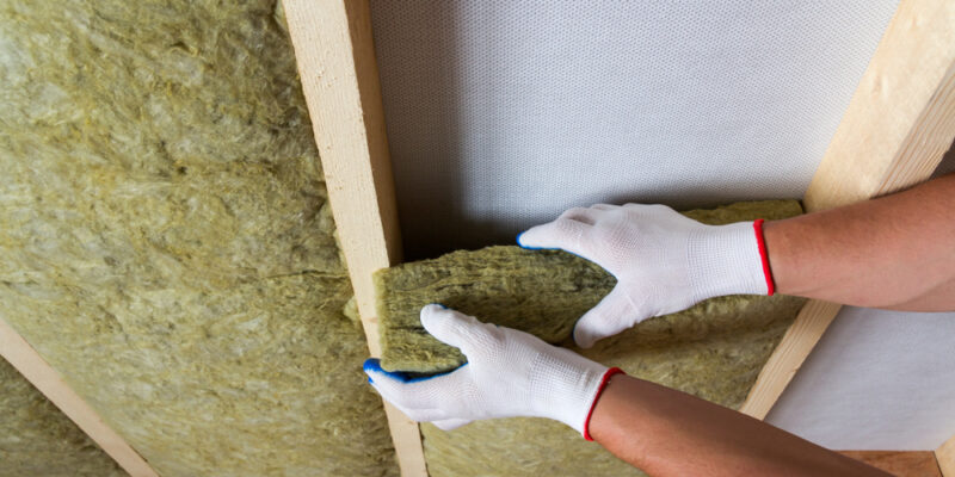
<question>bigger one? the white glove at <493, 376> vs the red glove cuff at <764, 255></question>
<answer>the white glove</answer>
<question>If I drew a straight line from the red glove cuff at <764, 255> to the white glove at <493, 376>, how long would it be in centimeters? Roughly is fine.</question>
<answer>26 centimeters</answer>
